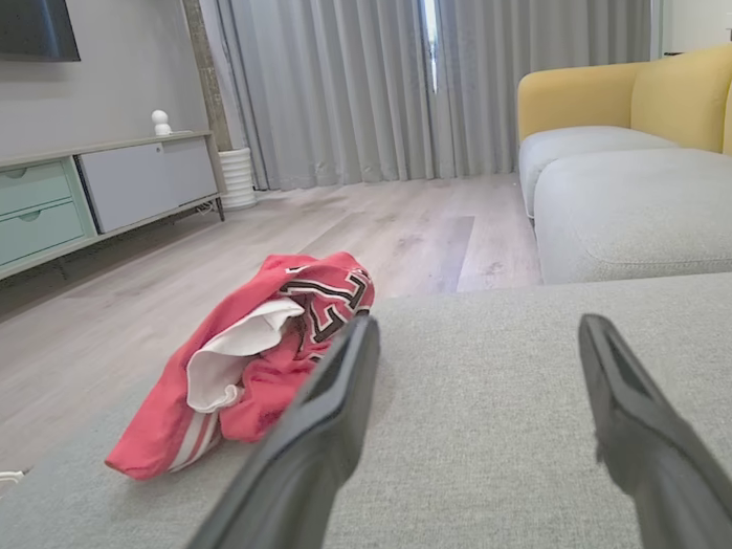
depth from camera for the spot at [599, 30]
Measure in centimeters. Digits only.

324.2

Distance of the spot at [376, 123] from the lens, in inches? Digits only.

150.5

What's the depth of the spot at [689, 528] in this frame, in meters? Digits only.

0.055

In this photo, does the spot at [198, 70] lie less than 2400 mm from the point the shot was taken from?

no

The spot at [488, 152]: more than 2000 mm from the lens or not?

yes

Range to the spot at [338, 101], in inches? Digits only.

151.4

